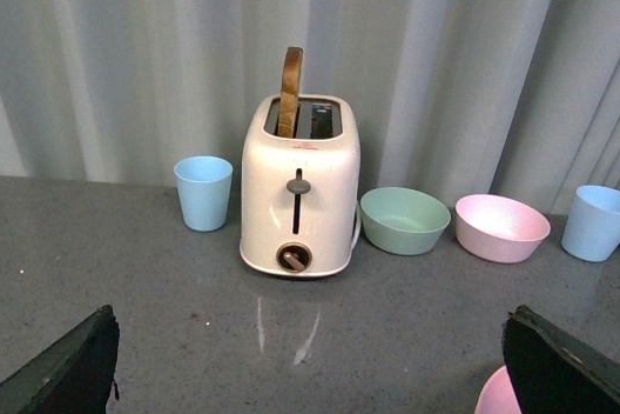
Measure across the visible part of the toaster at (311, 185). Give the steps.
Physical span ≈ 12.3 cm
Edge pixels: (241, 184), (357, 187)
Span in the image = sqrt((357 - 241)^2 + (187 - 184)^2) = 116 px
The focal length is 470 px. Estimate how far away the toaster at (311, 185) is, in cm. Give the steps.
Depth = focal length * physical span / span in the image = 470 * 12.3 / 116 = 49.8 cm
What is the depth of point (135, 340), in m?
0.468
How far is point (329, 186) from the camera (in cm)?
47.6
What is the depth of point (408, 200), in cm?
69.1
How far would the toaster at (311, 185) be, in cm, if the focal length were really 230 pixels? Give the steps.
Depth = focal length * physical span / span in the image = 230 * 12.3 / 116 = 24.4 cm
